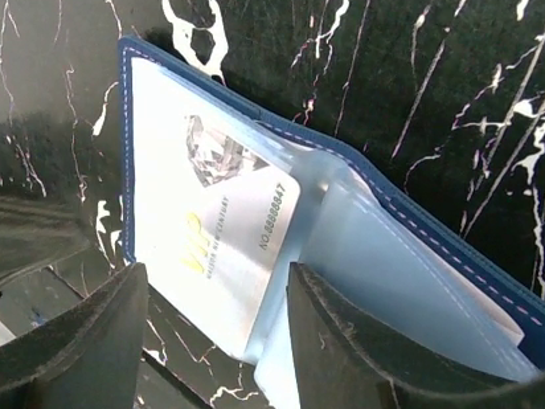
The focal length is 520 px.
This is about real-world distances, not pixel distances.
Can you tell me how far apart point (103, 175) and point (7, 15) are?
78 millimetres

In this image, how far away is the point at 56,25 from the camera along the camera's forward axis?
0.622ft

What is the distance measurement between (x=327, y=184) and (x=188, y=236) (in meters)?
0.063

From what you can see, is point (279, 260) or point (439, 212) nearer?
point (439, 212)

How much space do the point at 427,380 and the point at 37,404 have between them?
5.0 cm

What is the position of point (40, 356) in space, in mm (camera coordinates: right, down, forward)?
(-36, 24, 78)

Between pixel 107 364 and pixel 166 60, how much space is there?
92mm

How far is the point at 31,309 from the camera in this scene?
14.37 inches

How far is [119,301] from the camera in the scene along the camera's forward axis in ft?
0.358

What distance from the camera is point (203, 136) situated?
5.77 inches

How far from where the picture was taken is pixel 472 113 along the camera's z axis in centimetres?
11.2

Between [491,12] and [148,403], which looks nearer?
[491,12]

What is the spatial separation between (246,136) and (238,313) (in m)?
0.067

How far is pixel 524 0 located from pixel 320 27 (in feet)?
0.143

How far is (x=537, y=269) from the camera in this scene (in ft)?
0.390

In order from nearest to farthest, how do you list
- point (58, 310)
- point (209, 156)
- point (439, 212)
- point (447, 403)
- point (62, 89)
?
point (447, 403) < point (439, 212) < point (209, 156) < point (62, 89) < point (58, 310)

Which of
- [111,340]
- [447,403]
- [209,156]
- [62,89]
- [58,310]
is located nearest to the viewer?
[447,403]

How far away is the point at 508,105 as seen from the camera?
0.107 metres

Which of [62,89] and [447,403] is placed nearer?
[447,403]

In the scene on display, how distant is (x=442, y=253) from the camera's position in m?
0.114

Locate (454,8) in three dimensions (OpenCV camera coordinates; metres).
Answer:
(0.036, -0.038, 0.105)

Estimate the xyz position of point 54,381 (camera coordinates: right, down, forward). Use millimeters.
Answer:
(-29, 24, 66)

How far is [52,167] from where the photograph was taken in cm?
24.1
